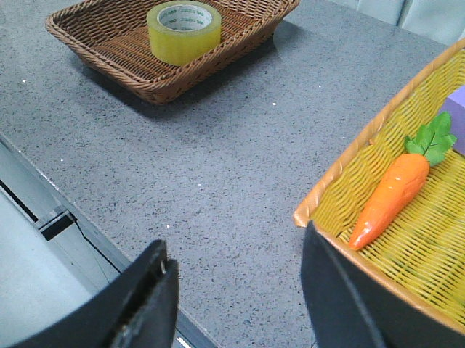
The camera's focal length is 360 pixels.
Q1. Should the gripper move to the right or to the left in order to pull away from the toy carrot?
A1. left

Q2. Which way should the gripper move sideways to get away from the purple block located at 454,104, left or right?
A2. left

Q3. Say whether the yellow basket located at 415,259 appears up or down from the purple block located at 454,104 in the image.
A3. down

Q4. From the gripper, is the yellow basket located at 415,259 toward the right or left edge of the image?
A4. right

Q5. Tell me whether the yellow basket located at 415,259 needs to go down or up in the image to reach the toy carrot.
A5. up

